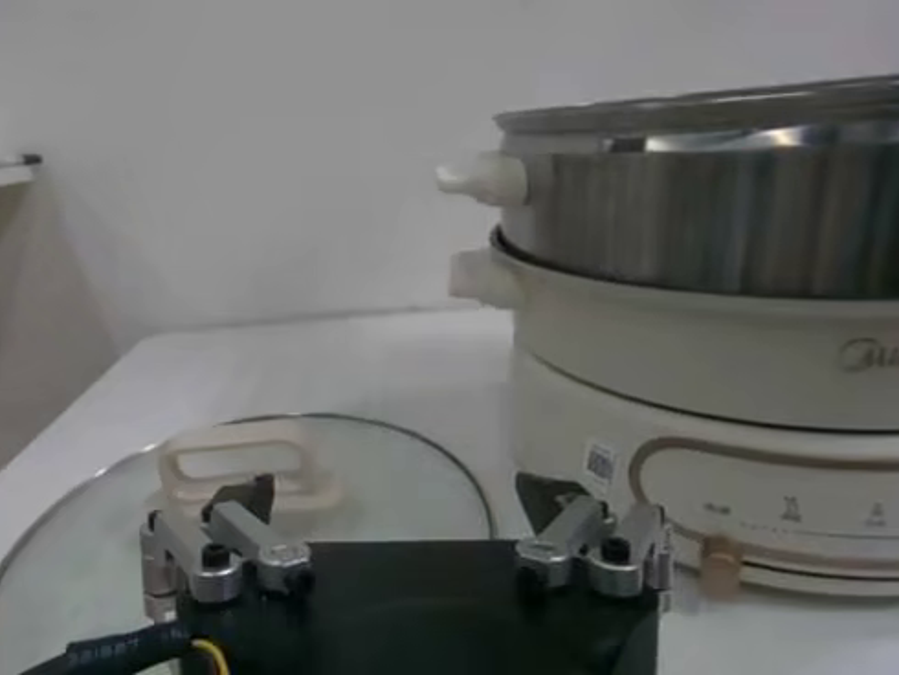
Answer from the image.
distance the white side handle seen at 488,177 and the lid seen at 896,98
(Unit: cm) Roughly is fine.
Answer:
16 cm
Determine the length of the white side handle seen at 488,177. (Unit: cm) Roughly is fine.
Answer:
5 cm
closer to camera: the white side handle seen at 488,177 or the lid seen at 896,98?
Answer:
the lid
